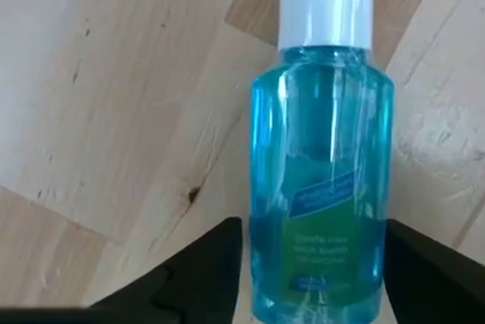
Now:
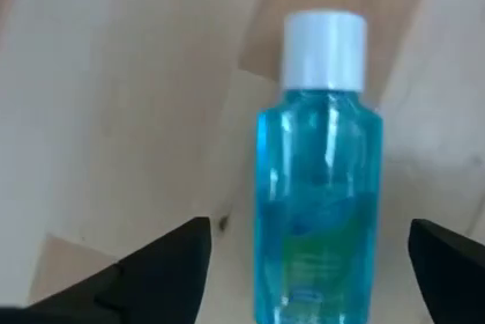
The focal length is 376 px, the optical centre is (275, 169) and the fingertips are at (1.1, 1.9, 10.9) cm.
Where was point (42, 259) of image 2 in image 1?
out of view
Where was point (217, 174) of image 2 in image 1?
[193, 139]
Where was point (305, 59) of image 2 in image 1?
[307, 12]
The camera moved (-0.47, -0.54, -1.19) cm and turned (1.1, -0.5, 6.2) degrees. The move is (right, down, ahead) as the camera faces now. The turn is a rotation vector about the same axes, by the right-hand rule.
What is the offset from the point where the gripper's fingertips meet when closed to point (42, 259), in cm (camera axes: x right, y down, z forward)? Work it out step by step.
In image 1: out of view, so can't triangulate
Depth by eye ≈ 12.8 cm
Right of the camera = (x − centre x) × depth / focal length = (42 − 275) × 12.8 / 376 = -7.9 cm
Down from the camera = (y − centre y) × depth / focal length = (259 − 169) × 12.8 / 376 = 3.1 cm
Offset = (right, down, depth) − fingertips = (-7.9, 3.1, 12.8) − (1.1, 1.9, 10.9) = (-9.0, 1.2, 1.9) cm
Would the fingertips close on that exact spot? no
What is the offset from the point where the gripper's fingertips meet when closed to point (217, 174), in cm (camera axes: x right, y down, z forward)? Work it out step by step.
In image 1: (193, 139)
Lens distortion: small
Without the rotation = (193, 139) rotated by (-1.1, 0.5, -6.2) degrees = (194, 155)
Parallax in x = 194 − 217 = -23 px
Pixels from centre = 194 − 275 = -81 px
Depth = (focal length × move right − pixels from centre × move ahead) / parallax = (376 × (-0.47) − (-81) × (-1.19)) / (-23) = (-176.72 − 96.39) / (-23) = -273.11 / (-23) = 11.9 cm
Right of the camera = (x − centre x) × depth / focal length = (217 − 275) × 11.9 / 376 = -1.8 cm
Down from the camera = (y − centre y) × depth / focal length = (174 − 169) × 11.9 / 376 = 0.2 cm
Offset = (right, down, depth) − fingertips = (-1.8, 0.2, 11.9) − (1.1, 1.9, 10.9) = (-2.9, -1.7, 1.0) cm
Would the fingertips close on that exact spot? no
